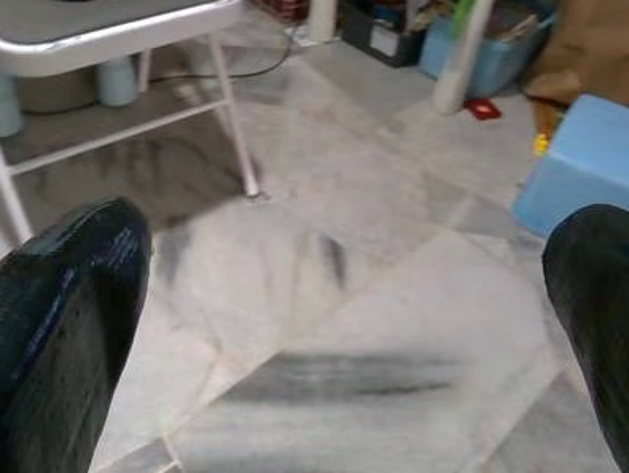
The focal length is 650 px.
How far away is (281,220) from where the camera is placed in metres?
1.20

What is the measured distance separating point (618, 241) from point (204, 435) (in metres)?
0.88

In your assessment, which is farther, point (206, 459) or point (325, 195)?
point (325, 195)

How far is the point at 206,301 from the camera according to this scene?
1047mm

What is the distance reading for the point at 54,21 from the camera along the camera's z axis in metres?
0.80

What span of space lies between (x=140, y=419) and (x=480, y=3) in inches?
40.55

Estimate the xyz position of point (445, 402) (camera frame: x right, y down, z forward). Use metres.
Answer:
(0.195, 0.246, 0.995)

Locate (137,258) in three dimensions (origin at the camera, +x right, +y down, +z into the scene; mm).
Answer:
(-25, 3, 93)

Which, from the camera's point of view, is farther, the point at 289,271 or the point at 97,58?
the point at 289,271

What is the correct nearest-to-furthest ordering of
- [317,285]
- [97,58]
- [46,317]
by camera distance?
[46,317]
[97,58]
[317,285]

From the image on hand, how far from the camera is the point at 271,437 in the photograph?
911mm

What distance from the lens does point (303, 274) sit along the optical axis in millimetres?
1122

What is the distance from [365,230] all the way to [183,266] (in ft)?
1.14

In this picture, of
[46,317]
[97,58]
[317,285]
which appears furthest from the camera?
[317,285]

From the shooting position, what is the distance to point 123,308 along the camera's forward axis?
88mm

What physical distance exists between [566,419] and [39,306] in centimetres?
106.2

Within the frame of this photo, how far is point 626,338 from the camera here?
0.267 feet

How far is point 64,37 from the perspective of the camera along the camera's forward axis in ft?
2.58

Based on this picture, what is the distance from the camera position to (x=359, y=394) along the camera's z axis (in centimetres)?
97.8

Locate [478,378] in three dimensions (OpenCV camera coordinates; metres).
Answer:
(0.255, 0.219, 1.034)

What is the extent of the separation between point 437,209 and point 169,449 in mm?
694

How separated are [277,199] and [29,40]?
0.57m

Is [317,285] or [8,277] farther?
[317,285]
